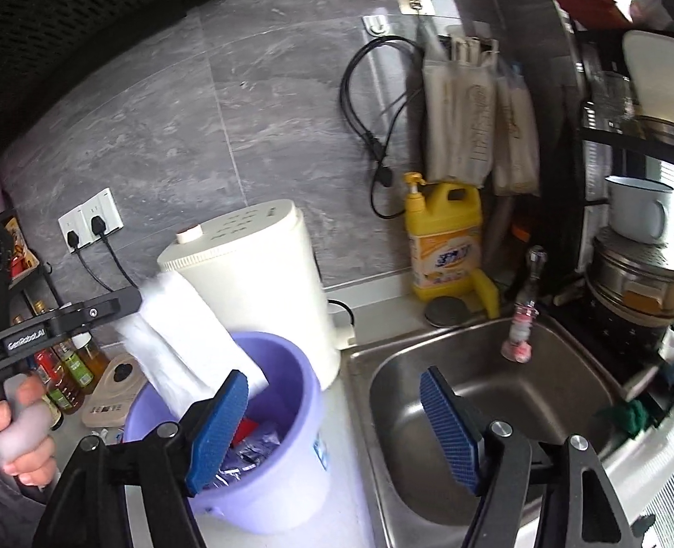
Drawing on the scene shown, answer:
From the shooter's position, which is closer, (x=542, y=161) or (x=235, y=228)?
(x=235, y=228)

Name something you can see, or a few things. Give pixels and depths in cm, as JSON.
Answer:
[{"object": "steel sink", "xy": [421, 464], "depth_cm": 41.0}]

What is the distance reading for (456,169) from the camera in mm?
439

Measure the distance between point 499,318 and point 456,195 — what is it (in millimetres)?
230

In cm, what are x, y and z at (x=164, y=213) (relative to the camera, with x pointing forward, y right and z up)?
(47.3, -31.9, 11.8)

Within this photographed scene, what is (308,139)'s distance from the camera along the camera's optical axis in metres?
0.46

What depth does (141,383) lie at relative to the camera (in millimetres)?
455

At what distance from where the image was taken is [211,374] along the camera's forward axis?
0.19 m

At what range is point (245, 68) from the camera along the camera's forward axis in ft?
1.28

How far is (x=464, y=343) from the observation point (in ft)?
1.55

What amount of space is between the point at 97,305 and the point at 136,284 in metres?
0.47

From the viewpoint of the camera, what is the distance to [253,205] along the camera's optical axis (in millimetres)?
497

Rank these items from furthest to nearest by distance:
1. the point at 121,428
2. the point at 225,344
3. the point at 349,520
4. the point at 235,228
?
the point at 121,428, the point at 235,228, the point at 349,520, the point at 225,344

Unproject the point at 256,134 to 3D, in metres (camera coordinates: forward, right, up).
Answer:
(0.446, -0.135, 0.236)

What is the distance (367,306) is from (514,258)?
0.33 metres

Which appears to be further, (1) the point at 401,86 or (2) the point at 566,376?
(1) the point at 401,86

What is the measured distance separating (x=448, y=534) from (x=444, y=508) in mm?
179

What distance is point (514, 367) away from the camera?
0.48 metres
